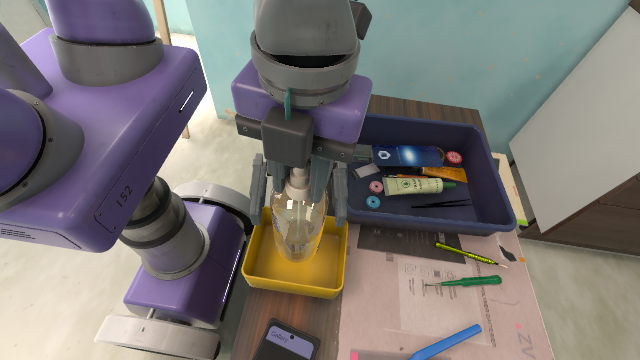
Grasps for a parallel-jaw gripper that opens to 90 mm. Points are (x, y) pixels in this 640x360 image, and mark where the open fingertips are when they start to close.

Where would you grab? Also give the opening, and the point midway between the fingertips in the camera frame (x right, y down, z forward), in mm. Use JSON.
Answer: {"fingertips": [[458, 271], [467, 293]], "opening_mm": 38, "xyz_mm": [243, 174, 484]}

